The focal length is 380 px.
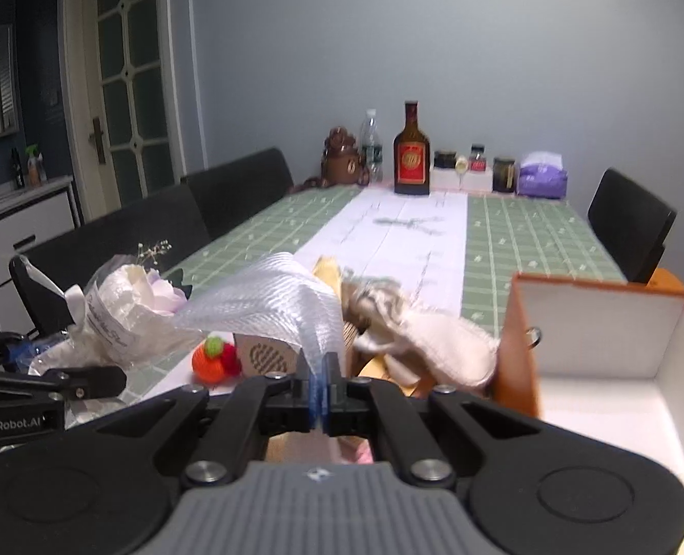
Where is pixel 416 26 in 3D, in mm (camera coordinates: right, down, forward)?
(231, -739, 947)

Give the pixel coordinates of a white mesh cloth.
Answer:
(278,298)

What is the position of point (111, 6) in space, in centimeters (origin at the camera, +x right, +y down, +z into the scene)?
(-110.9, -133.8, 127.2)

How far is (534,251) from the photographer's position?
2.150 feet

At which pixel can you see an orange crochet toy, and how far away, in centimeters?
(215, 364), 36.8 centimeters

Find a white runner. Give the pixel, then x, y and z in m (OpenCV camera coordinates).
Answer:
[408, 237], at (0.129, -0.078, 0.740)

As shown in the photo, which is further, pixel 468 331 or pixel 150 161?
pixel 150 161

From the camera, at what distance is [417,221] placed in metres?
0.820

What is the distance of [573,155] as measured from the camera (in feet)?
3.164

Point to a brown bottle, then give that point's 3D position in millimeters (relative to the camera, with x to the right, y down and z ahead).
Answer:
(410, 152), at (183, -327, 964)

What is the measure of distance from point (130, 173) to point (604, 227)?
194.8 centimetres

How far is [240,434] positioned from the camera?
68mm

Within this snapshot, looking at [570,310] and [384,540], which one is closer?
[384,540]

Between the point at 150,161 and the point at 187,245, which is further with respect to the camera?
the point at 150,161

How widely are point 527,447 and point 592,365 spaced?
373mm

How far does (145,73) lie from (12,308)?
1.312 m

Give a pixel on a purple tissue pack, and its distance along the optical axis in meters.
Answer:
[543,175], 0.947 meters

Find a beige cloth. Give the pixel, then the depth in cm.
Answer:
[428,334], 33.8 cm

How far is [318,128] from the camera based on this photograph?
1.182m

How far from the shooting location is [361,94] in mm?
1090

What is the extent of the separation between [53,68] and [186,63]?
3.309 ft

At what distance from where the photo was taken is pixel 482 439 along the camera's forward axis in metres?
0.066

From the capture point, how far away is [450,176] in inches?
40.85
